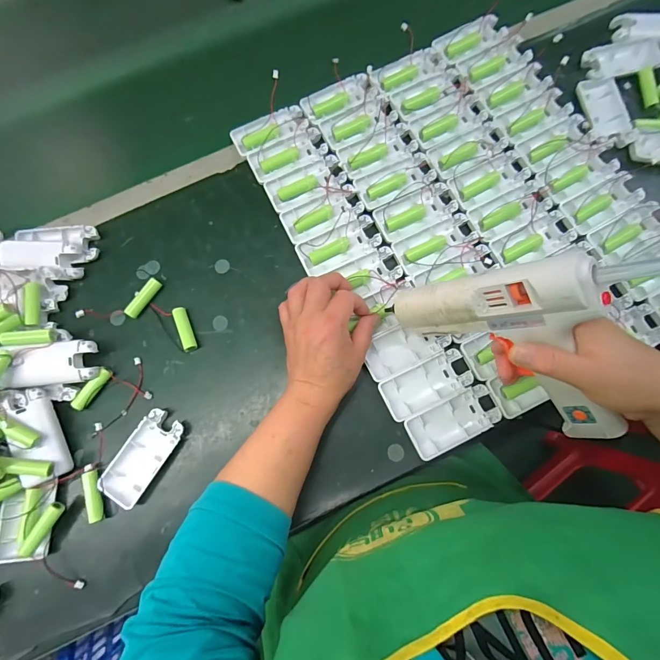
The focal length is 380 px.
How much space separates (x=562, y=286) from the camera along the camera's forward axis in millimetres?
256

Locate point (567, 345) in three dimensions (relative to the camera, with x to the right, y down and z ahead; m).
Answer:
(0.183, 0.012, 0.292)

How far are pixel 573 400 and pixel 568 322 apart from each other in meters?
0.080

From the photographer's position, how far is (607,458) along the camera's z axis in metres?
0.857

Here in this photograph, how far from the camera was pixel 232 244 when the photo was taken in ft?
1.492

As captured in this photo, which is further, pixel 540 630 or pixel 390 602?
pixel 390 602

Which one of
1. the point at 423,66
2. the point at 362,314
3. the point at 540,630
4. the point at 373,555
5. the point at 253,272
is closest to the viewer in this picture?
the point at 540,630

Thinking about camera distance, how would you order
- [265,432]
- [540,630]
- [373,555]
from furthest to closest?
1. [265,432]
2. [373,555]
3. [540,630]

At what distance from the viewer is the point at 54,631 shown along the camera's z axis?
374mm

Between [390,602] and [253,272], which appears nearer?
[390,602]

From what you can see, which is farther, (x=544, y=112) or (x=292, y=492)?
(x=544, y=112)

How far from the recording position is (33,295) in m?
0.424

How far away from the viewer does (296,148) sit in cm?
46.7

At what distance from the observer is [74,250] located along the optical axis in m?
0.434

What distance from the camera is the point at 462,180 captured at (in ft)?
1.504

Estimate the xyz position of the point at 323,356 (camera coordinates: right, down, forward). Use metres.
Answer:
(-0.006, 0.025, 0.357)

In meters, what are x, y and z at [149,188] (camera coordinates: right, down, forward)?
(-0.227, -0.177, 0.476)

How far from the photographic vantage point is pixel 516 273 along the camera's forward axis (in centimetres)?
28.4

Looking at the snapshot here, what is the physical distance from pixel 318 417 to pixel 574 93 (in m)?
0.529

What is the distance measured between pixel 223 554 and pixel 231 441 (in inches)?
4.72

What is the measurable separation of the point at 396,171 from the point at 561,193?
0.199 meters

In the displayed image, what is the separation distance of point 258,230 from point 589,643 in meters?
0.443

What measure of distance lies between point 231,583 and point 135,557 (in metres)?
0.152
